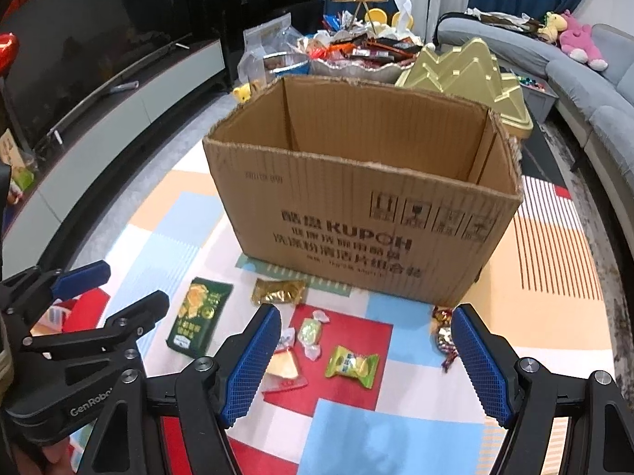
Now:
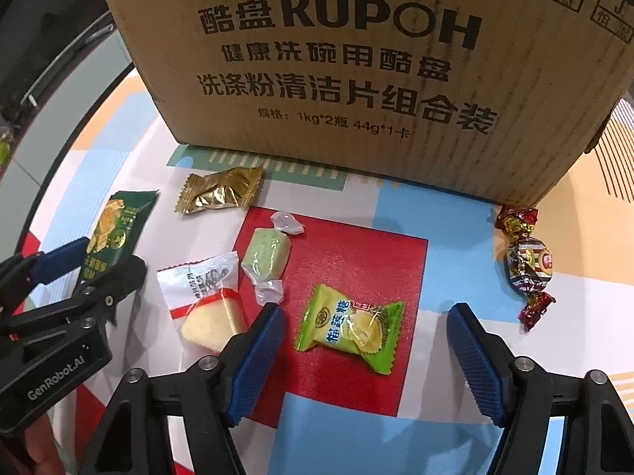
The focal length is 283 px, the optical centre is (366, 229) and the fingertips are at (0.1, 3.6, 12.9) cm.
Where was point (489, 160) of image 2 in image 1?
[424, 287]
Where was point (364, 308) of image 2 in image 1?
[360, 356]
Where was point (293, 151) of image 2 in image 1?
[323, 274]
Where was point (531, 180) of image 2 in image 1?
[448, 295]
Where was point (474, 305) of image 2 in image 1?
[417, 357]
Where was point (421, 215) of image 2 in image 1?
[391, 312]
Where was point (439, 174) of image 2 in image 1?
[401, 291]
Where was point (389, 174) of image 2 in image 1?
[375, 289]
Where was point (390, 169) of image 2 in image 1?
[375, 287]
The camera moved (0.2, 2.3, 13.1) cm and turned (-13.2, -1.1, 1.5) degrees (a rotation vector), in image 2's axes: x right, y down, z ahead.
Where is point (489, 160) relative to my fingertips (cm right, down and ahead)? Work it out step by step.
Same point in image 1: (424, 287)
Lens distortion: too large to triangulate
Depth: about 11.2 cm
Right of the camera: about 5.3 cm
Down from the camera: about -3.0 cm
From the fingertips = (right, down, depth) - fingertips = (5.3, -3.0, 11.2) - (0.1, 3.6, 12.9) = (5.2, -6.6, -1.7) cm
Is that point where the fingertips would close? no
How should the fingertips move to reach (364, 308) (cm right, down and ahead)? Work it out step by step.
Same point in image 1: (360, 356)
Lens distortion: too large to triangulate
Depth: about 10.6 cm
Right of the camera = (x - centre x) * depth / focal length = (364 - 366) * 10.6 / 283 = -0.1 cm
Down from the camera = (y - centre y) * depth / focal length = (308 - 229) * 10.6 / 283 = 3.0 cm
From the fingertips = (right, down, depth) - fingertips = (-0.1, 3.0, 10.6) - (0.1, 3.6, 12.9) = (-0.2, -0.6, -2.3) cm
Is that point where the fingertips would close? maybe
